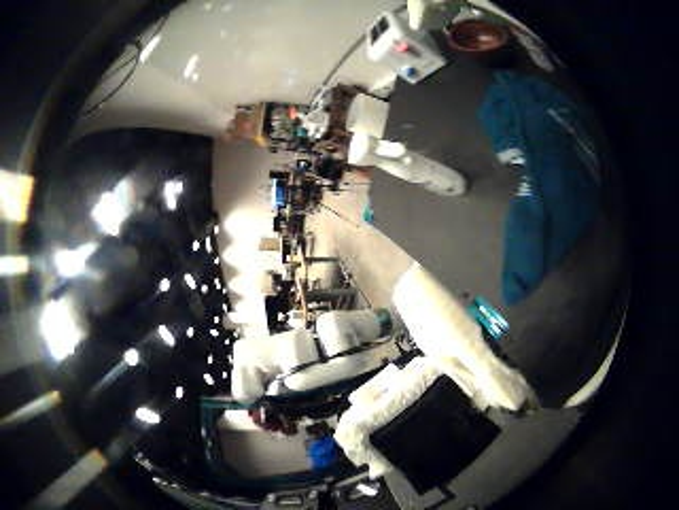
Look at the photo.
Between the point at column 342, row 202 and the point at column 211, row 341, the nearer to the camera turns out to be the point at column 342, row 202.
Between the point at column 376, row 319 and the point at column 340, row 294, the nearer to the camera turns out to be the point at column 376, row 319.
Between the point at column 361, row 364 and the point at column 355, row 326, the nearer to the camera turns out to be the point at column 361, row 364.
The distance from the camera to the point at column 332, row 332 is 36.0 cm.
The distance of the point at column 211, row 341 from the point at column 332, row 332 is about 647.3 cm.
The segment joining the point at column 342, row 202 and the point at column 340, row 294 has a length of 161.0 cm.
